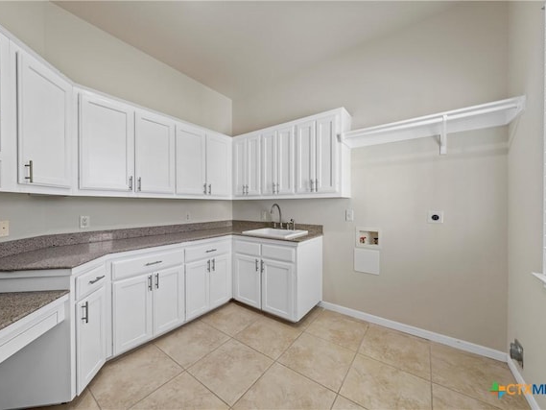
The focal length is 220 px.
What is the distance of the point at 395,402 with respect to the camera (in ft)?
4.78

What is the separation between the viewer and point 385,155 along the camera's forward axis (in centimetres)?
234

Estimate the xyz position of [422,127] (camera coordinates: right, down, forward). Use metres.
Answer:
(1.39, -0.73, 2.11)

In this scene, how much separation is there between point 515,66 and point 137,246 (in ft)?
10.9

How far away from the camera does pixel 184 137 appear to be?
2582 mm

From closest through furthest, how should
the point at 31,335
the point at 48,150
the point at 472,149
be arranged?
the point at 31,335
the point at 48,150
the point at 472,149

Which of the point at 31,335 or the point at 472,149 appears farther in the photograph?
the point at 472,149

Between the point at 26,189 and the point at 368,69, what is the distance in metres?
3.21

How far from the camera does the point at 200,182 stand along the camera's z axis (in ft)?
9.06

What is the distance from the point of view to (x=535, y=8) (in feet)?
4.66

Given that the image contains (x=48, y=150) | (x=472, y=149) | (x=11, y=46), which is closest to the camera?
(x=11, y=46)

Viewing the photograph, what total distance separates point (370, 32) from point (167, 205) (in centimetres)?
302

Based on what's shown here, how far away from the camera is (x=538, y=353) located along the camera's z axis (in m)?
1.37

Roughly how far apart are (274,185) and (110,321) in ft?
6.78

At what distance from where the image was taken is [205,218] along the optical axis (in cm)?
322

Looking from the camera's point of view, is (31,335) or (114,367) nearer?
(31,335)

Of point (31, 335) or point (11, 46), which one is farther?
point (11, 46)

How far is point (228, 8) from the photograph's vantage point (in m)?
1.95

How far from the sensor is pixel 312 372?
1.70 m

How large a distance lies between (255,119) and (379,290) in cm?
283

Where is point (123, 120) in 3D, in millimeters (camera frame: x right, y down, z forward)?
(-1459, -818, 2048)

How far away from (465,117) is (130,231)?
3.38 meters

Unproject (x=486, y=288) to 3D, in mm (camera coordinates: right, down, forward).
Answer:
(1792, 704, 1922)
